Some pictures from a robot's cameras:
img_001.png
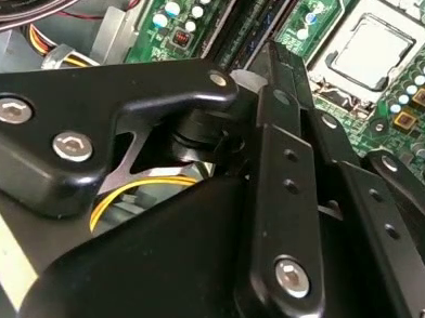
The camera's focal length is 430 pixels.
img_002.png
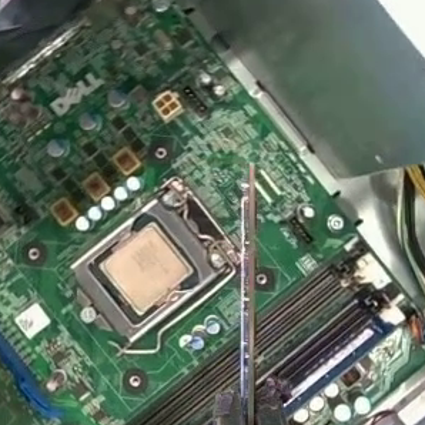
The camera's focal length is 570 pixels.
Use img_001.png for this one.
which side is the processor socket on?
right
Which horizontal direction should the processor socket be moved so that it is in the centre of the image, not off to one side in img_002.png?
right
